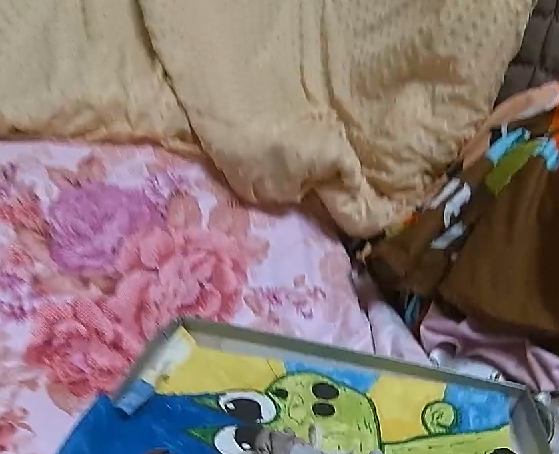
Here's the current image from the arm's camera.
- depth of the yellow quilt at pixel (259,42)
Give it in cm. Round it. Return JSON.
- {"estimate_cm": 79}
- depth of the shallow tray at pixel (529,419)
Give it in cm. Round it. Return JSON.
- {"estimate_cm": 40}
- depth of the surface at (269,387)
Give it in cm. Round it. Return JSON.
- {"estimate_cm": 44}
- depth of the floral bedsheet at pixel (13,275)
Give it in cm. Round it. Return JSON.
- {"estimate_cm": 47}
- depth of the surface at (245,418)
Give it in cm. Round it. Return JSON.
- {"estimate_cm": 40}
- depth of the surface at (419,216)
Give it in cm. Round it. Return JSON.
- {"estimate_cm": 57}
